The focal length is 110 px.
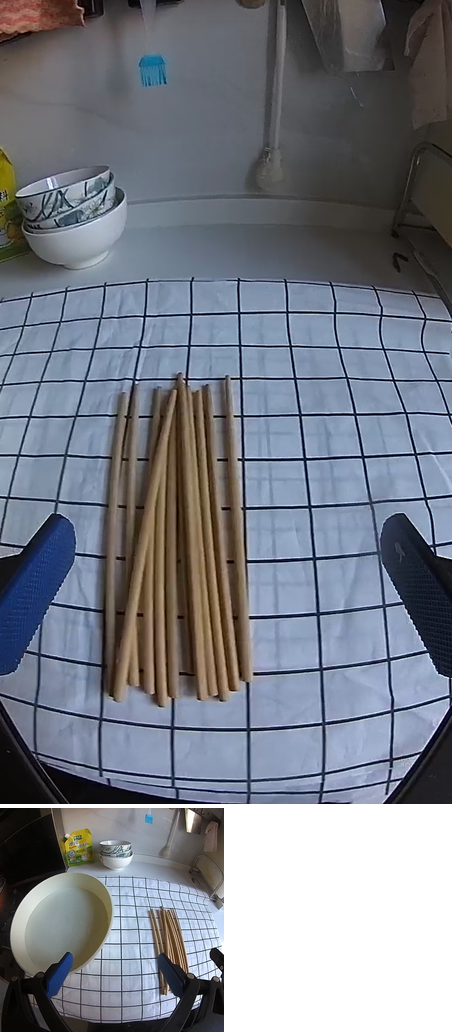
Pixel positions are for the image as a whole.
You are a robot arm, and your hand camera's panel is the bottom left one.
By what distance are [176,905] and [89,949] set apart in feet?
1.030

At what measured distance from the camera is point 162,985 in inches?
7.70

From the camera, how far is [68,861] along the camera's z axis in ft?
1.340

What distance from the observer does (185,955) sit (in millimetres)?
228

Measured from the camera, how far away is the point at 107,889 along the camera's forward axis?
0.765ft

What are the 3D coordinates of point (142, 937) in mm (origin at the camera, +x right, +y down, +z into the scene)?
(79, 46, 259)

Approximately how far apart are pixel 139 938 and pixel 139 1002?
0.162 metres

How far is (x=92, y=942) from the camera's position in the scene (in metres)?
0.231

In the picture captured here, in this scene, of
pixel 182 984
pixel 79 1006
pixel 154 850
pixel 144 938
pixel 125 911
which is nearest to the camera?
pixel 182 984

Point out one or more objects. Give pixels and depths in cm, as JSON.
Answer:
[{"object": "yellow-green pouch", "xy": [78, 848], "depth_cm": 37.4}, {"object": "cloth", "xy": [129, 915], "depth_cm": 29.4}, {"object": "large cream round basin", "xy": [61, 918], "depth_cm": 26.1}]

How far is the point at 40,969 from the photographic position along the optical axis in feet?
0.624

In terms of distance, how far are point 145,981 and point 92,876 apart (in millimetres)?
293

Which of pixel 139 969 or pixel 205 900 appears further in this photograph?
pixel 205 900

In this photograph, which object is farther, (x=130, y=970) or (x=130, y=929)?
(x=130, y=929)

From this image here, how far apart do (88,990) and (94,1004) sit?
38mm

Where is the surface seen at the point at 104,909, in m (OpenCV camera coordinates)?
(-0.018, -0.027, 0.275)

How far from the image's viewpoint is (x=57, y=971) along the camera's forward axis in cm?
7.4

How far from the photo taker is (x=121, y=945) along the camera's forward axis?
0.824 feet
